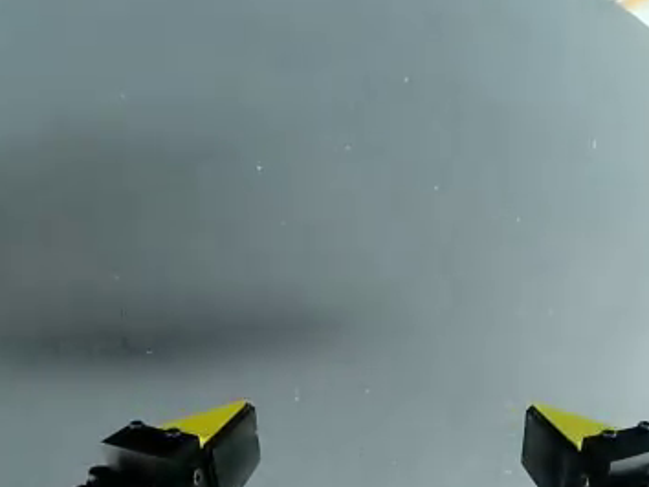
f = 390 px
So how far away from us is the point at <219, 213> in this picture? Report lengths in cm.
18.4 cm
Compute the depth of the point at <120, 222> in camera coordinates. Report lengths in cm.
17.2 cm
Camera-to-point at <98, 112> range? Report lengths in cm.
17.0 cm
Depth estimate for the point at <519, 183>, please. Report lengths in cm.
22.8 cm
